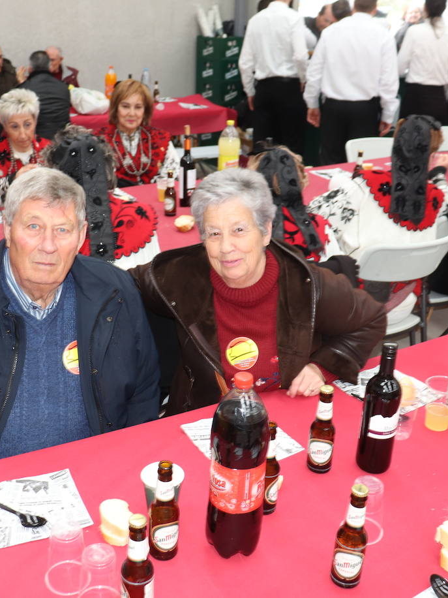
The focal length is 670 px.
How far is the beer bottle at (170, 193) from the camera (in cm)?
356.6
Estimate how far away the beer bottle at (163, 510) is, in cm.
127.6
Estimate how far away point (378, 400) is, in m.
1.497
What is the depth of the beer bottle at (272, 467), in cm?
140.3
